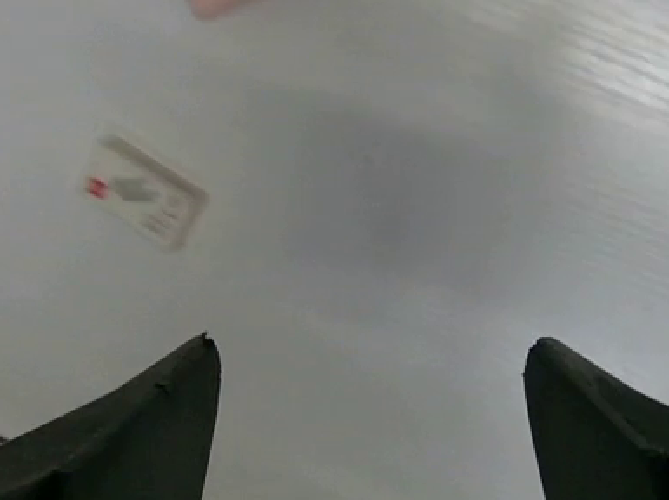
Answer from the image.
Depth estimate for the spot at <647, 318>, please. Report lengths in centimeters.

29.5

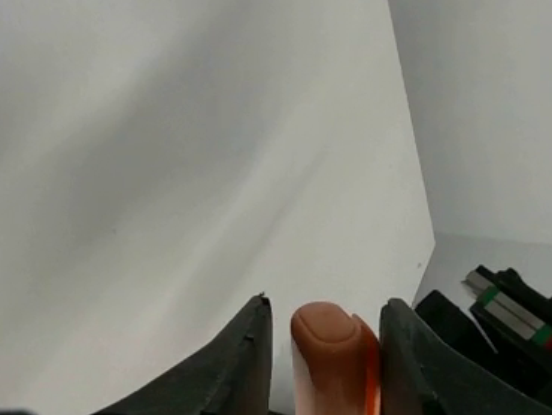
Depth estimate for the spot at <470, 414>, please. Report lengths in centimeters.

7.4

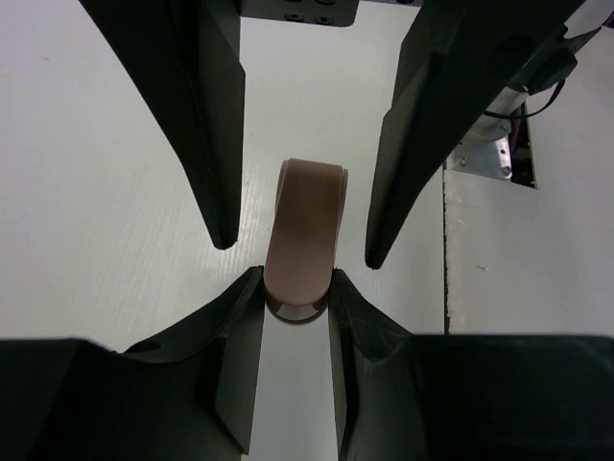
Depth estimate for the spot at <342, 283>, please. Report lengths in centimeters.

12.2

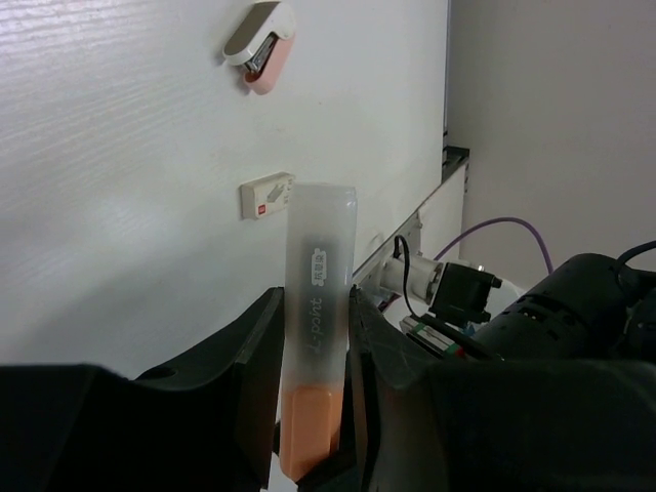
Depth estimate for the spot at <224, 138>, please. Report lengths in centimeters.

32.3

